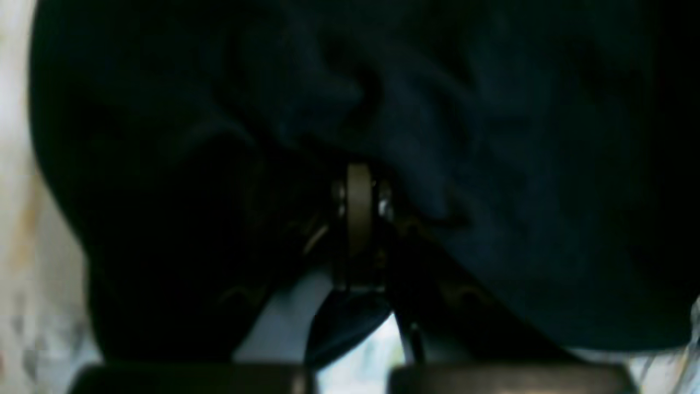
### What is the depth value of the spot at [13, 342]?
0.095 meters

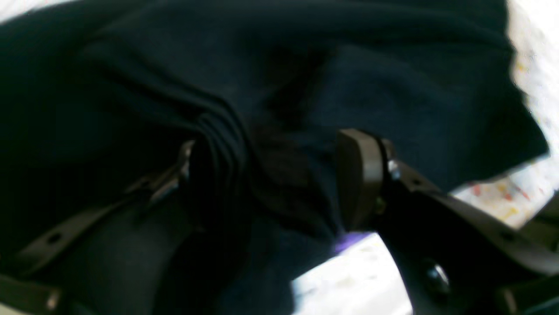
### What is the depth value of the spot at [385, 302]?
0.197 meters

